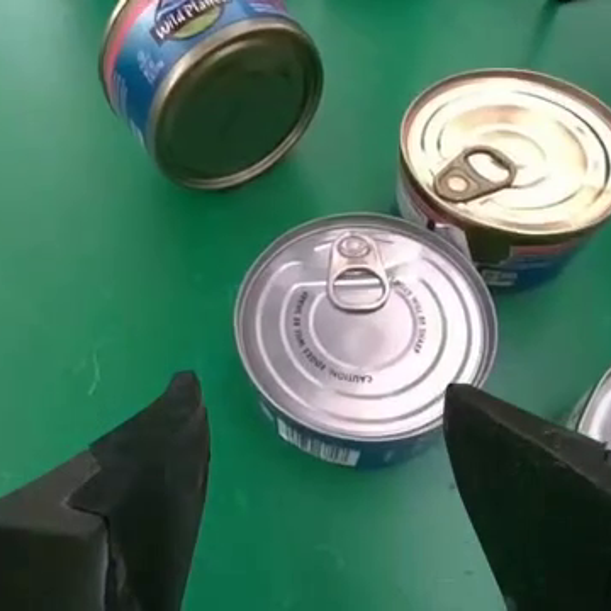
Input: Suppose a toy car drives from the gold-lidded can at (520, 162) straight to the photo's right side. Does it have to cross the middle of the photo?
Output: No.
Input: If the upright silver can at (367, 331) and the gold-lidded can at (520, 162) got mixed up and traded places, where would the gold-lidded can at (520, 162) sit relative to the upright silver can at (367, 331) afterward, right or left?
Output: Left.
